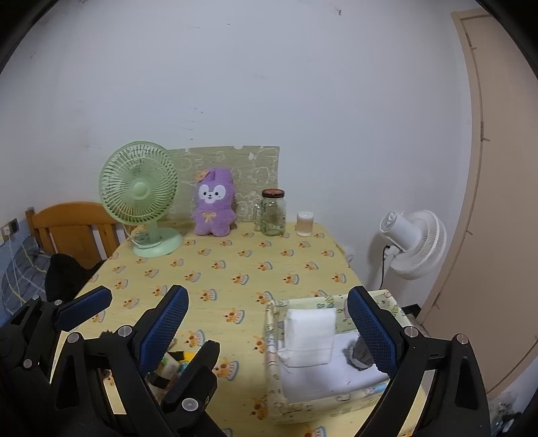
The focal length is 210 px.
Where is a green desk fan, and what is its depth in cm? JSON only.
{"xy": [139, 176], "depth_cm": 40.5}
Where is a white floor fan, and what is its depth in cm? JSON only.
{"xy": [417, 235], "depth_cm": 62.0}
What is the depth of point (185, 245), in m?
0.593
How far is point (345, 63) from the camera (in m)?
0.526
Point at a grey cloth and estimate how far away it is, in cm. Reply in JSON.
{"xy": [357, 355], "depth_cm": 23.4}
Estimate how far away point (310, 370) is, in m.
0.247
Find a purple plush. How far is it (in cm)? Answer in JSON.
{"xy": [214, 214], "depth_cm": 62.8}
